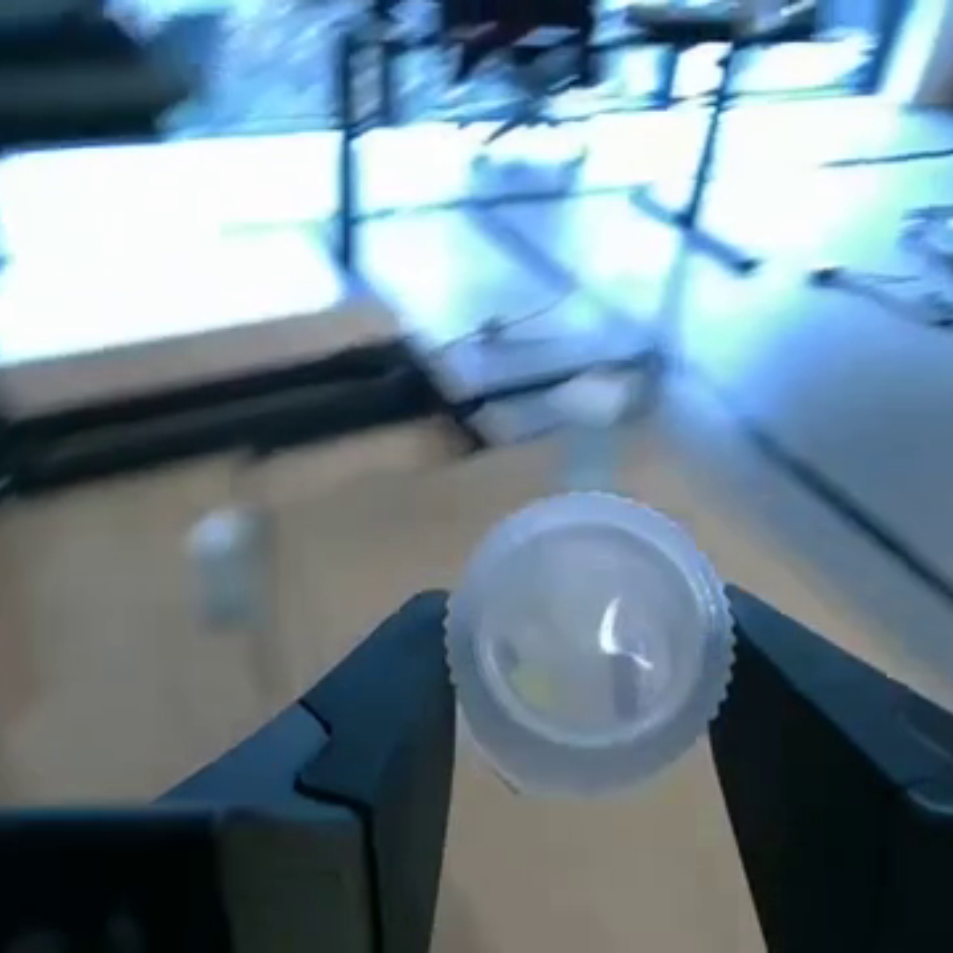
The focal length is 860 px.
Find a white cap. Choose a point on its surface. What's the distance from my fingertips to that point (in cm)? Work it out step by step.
Where the fingertips would meet: at (587, 625), depth ≈ 10.9 cm
White cap: at (586, 604), depth ≈ 9.6 cm
Forward = object depth - fingertip depth = 9.6 - 10.9 = -1.3 cm
Right of the fingertips ≈ -0.1 cm
Down from the fingertips ≈ -0.4 cm
Straight-line distance = √(forward² + right² + down²) = √((-1.3)² + (-0.1)² + (-0.4)²) = 1.4 cm
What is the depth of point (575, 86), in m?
3.546
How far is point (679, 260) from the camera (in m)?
2.949
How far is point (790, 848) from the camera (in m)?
0.077
